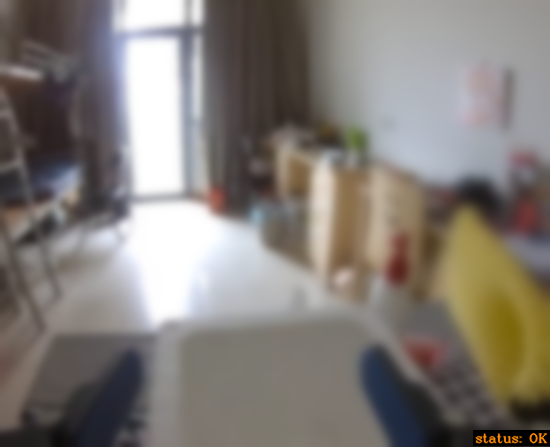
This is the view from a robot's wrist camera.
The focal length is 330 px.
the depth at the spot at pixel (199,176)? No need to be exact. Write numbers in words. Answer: Three hundred seventy-eight centimetres.
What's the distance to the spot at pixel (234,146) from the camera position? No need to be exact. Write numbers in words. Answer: Three hundred fifty-nine centimetres.
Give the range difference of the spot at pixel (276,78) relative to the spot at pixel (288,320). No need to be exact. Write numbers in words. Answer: Three hundred thirty centimetres.
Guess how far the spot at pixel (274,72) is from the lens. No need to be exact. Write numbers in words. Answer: Three hundred fifty-one centimetres.
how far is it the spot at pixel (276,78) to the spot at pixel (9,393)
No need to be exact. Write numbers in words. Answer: Three hundred seventy centimetres.
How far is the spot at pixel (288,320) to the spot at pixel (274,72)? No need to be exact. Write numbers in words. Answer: Three hundred seventy-three centimetres.
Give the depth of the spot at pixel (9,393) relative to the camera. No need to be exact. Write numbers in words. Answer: Ninety-eight centimetres.
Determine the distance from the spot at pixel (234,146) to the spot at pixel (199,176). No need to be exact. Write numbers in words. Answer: Fifty-four centimetres.
